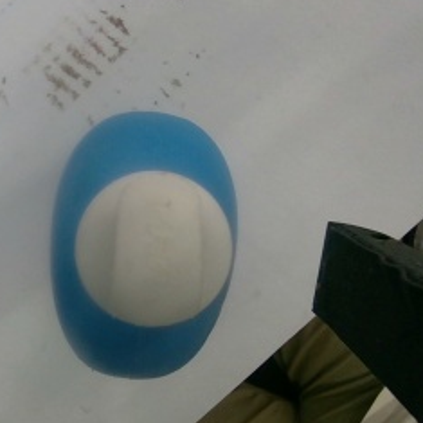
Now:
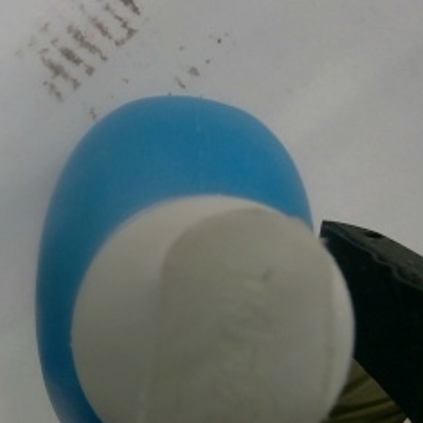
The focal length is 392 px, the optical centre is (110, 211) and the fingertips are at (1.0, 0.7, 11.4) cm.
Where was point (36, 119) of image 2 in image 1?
[42, 126]
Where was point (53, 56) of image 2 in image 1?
[55, 72]
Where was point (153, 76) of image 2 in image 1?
[142, 87]
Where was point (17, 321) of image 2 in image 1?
[34, 289]
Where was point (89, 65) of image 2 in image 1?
[86, 79]
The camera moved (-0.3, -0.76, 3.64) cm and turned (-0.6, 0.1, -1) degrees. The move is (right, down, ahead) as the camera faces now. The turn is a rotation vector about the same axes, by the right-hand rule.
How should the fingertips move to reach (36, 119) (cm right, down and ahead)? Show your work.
Match in image 1: (42, 126)
Lens distortion: small
Without the rotation = (42, 126) rotated by (0.6, -0.1, 1) degrees = (43, 120)
Parallax in x = 43 - 36 = 7 px, too small to triangulate
Estimated depth: about 22.9 cm
Right of the camera = (x - centre x) * depth / focal length = (36 - 110) * 22.9 / 392 = -4.3 cm
Down from the camera = (y - centre y) * depth / focal length = (119 - 211) * 22.9 / 392 = -5.4 cm
Offset = (right, down, depth) - fingertips = (-4.3, -5.4, 22.9) - (1.0, 0.7, 11.4) = (-5.3, -6.1, 11.5) cm
Would the fingertips close on that exact spot? no
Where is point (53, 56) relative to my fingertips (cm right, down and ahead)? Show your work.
Match in image 1: (55, 72)
Lens distortion: small
Without the rotation = (55, 72) rotated by (0.6, -0.1, 1) degrees = (57, 66)
Parallax in y = 66 - 56 = 10 px
Pixels from centre = 66 - 211 = -145 px
Depth = (focal length * move down - pixels from centre * move ahead) / parallax = (392 * (-0.76) - (-145) * 3.64) / 10 = (-297.92 - (-527.8)) / 10 = 229.88 / 10 = 23.0 cm
Right of the camera = (x - centre x) * depth / focal length = (53 - 110) * 23.0 / 392 = -3.3 cm
Down from the camera = (y - centre y) * depth / focal length = (56 - 211) * 23.0 / 392 = -9.1 cm
Offset = (right, down, depth) - fingertips = (-3.3, -9.1, 23.0) - (1.0, 0.7, 11.4) = (-4.3, -9.8, 11.6) cm
Would the fingertips close on that exact spot? no
